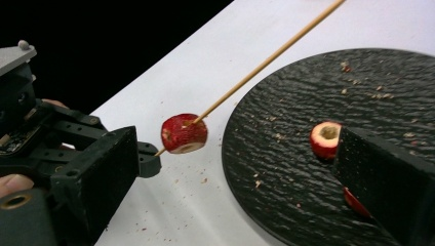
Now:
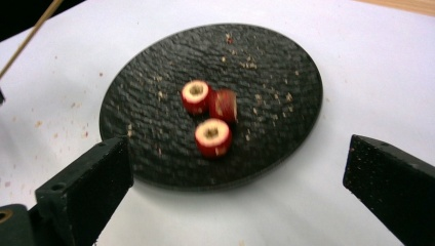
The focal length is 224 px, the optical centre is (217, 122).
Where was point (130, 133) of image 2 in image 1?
[258, 183]
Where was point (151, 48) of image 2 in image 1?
[257, 87]
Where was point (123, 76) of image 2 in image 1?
[235, 119]
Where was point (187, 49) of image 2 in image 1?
[296, 84]
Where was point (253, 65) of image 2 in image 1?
[388, 94]
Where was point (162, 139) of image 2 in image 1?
[296, 190]
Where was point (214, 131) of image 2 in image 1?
hidden
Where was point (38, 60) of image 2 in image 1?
[148, 107]
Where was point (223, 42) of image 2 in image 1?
[338, 72]
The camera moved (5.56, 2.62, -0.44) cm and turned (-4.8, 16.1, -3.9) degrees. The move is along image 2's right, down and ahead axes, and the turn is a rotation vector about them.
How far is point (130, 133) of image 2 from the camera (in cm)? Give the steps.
Match in image 1: (258, 183)
Lens distortion: small
Corrected for the turn = (258, 183) rotated by (4.8, -16.1, 3.9) degrees = (191, 163)
Shift in x = 191 − 130 = 61 px
Pixels from centre = 191 − 217 = -26 px
Depth = (focal length × move right − pixels from centre × move ahead) / shift = (224 × 5.56 − (-26) × (-0.44)) / 61 = (1245.44 − 11.44) / 61 = 1234 / 61 = 20.2 cm
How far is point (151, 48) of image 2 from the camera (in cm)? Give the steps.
Match in image 1: (257, 87)
Lens distortion: small
Corrected for the turn = (257, 87) rotated by (4.8, -16.1, 3.9) degrees = (197, 69)
Shift in x = 197 − 151 = 46 px
Pixels from centre = 197 − 217 = -20 px
Depth = (focal length × move right − pixels from centre × move ahead) / shift = (224 × 5.56 − (-20) × (-0.44)) / 46 = (1245.44 − 8.8) / 46 = 1236.64 / 46 = 26.9 cm
